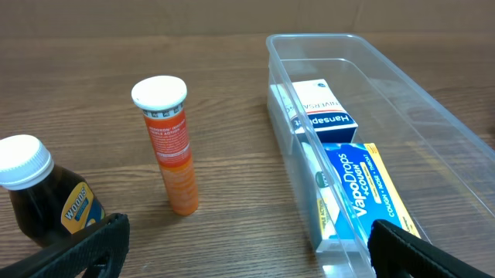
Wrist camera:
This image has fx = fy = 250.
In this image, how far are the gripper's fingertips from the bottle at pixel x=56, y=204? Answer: 14.8 cm.
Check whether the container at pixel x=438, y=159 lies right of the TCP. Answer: Yep.
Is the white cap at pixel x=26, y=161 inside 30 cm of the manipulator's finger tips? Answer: Yep.
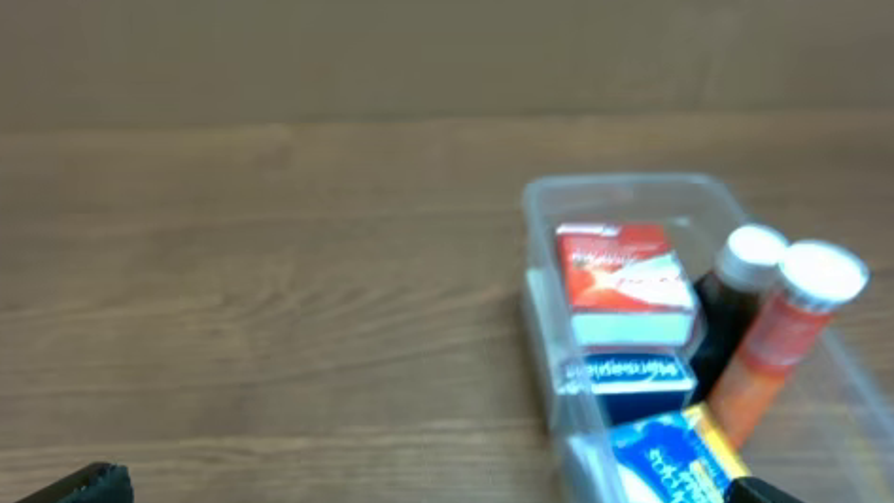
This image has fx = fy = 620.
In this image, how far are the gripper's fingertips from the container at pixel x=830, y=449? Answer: 36.9 cm.
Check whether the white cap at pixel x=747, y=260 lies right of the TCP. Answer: Yep.
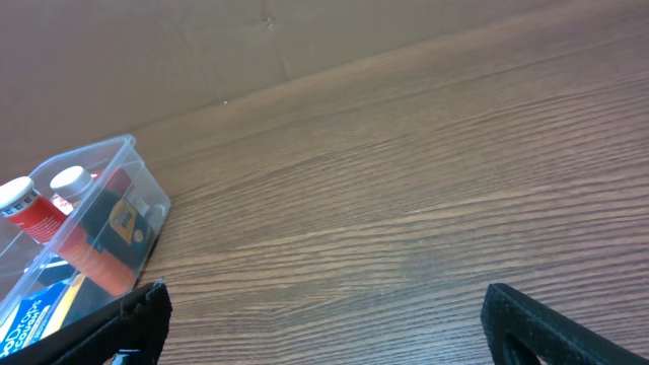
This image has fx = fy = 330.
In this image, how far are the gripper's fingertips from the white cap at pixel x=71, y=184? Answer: 30.7 cm.
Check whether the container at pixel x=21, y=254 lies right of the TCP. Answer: Nope.
